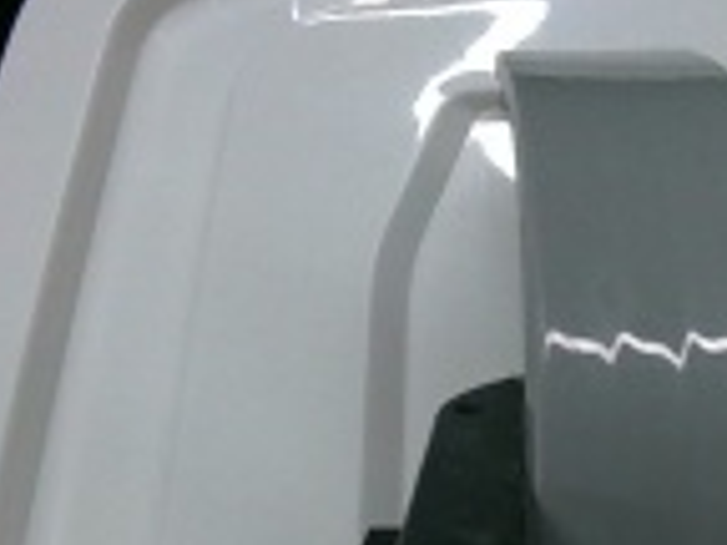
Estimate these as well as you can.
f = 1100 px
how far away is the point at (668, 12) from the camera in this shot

Depth: 16.9 cm.

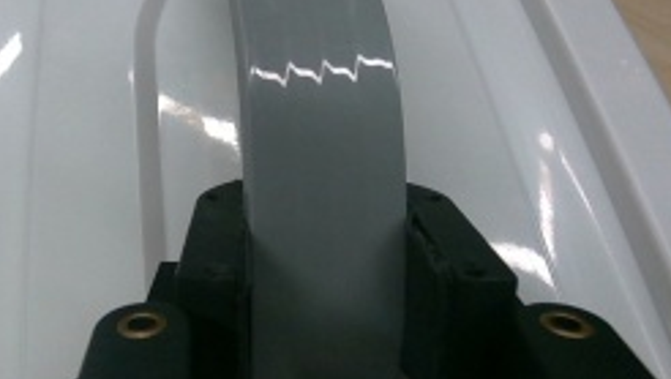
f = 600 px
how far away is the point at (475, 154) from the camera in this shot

Depth: 22.4 cm.

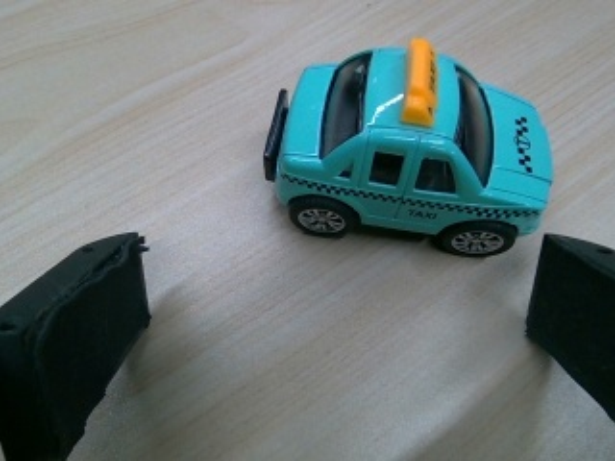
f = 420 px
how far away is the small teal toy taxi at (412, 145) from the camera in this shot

Depth: 8.6 cm.

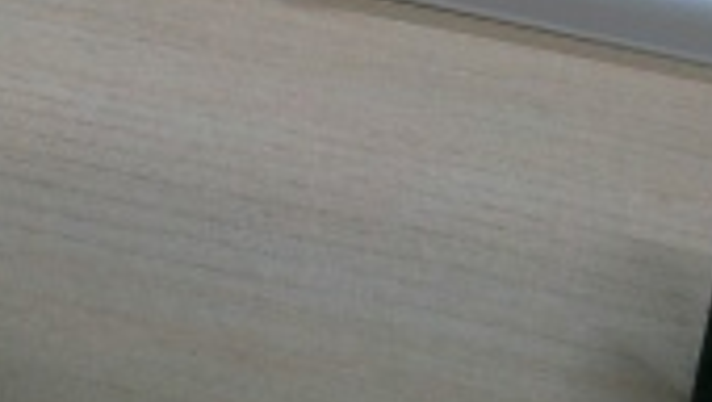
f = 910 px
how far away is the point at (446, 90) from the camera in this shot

Depth: 11.9 cm.

